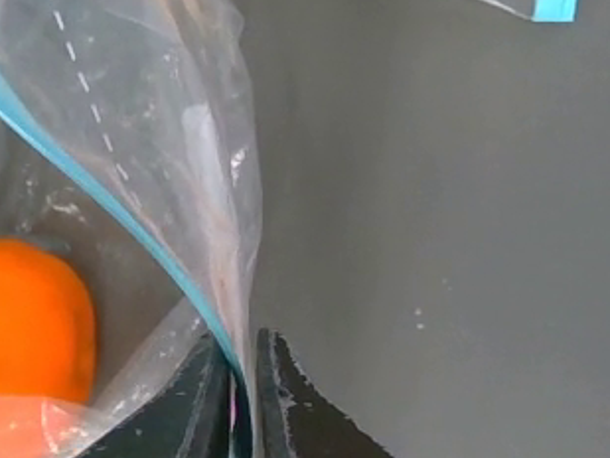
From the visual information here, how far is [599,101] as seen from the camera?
287 millimetres

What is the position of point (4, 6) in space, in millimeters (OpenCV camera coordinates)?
(-101, -74, 255)

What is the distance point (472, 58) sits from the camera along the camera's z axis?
0.972ft

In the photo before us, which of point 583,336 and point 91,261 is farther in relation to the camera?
point 91,261

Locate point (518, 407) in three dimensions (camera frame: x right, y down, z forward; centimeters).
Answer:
(7.8, 6.6, 28.6)

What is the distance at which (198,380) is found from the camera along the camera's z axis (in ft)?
0.40

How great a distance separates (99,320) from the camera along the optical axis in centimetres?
30.6

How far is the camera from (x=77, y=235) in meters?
0.31

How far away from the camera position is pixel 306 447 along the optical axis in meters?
0.10

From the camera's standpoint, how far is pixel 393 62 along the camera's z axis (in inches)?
11.86

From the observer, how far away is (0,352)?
25.1 cm

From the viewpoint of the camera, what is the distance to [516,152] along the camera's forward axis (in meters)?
0.29

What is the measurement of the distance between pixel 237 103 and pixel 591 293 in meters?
0.15

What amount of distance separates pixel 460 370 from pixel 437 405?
16 millimetres

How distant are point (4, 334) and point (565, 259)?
20.0cm

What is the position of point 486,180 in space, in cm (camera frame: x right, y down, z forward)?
(6.7, -1.8, 29.3)

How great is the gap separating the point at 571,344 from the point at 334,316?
87mm

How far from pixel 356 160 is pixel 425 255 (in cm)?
4.5

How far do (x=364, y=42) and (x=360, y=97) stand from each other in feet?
0.07

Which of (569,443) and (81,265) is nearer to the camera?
(569,443)
